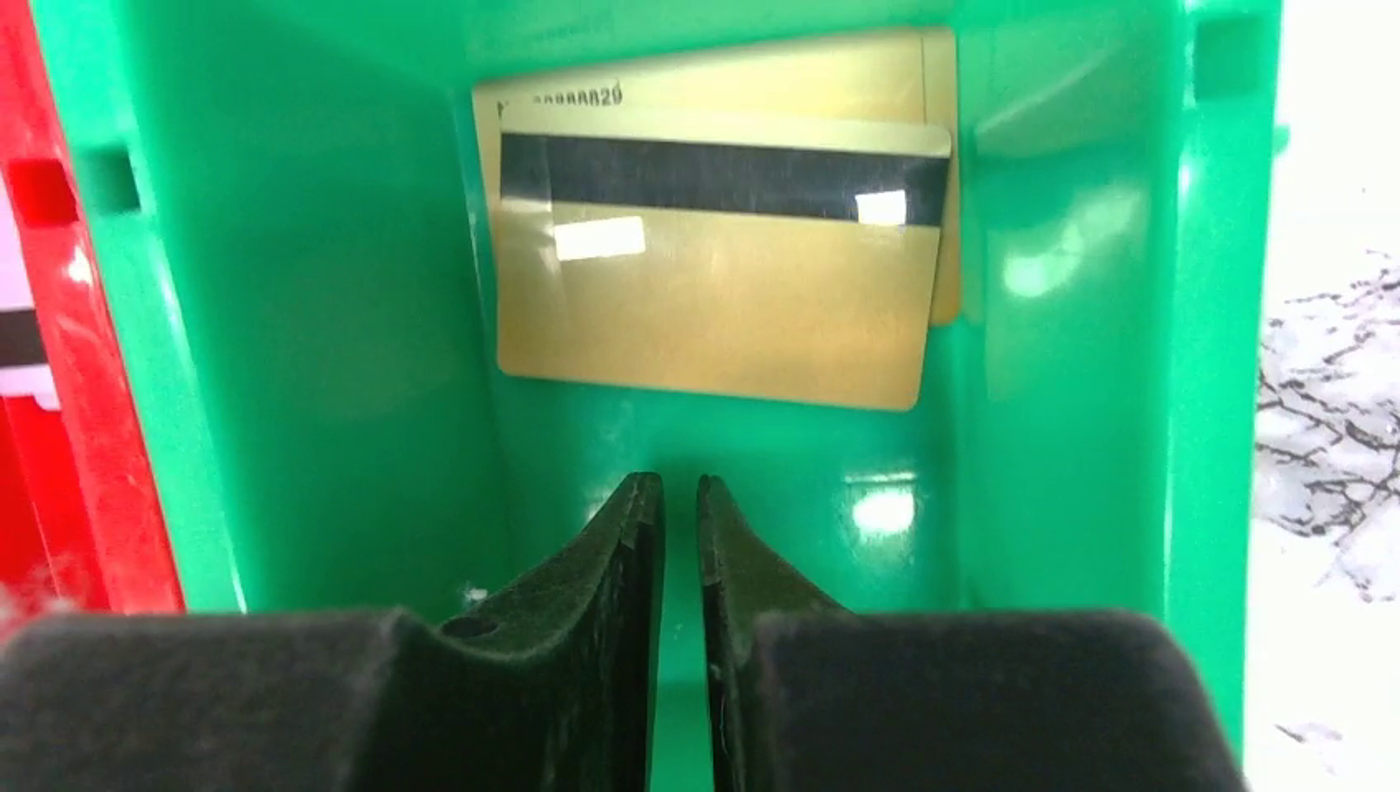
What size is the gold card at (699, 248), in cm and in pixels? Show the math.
Actual size: about 8.8 cm
Edge pixels: (492, 230), (935, 269)
Size in the image = sqrt((935 - 492)^2 + (269 - 230)^2) = 445 px
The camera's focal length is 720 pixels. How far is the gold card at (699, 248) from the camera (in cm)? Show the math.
Depth = focal length * actual size / size in the image = 720 * 8.8 / 445 = 14.2 cm
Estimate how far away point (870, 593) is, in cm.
15.5
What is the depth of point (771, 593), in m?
0.085
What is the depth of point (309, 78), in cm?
9.9
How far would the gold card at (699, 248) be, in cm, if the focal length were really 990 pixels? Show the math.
Depth = focal length * actual size / size in the image = 990 * 8.8 / 445 = 19.6 cm
